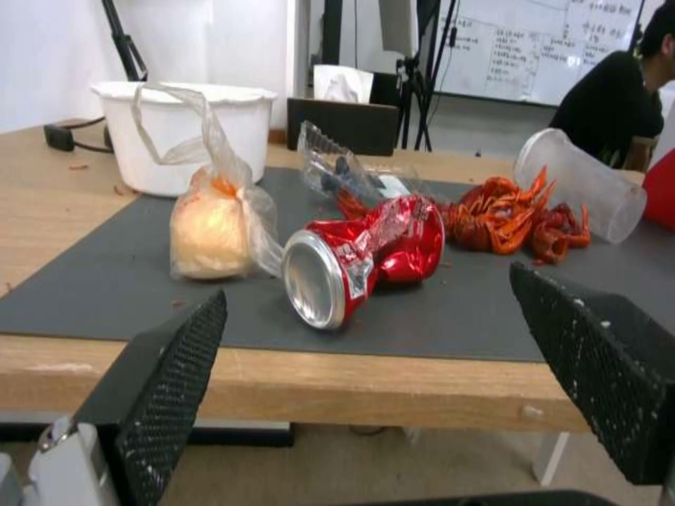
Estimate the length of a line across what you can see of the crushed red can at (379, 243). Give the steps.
Real size ≈ 13.3 cm
Edges: (287, 295), (437, 211)
Size in pixels = sqrt((437 - 287)^2 + (295 - 211)^2) = 172 px
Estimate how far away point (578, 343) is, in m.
0.085
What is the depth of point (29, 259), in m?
0.281
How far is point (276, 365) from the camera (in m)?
0.216
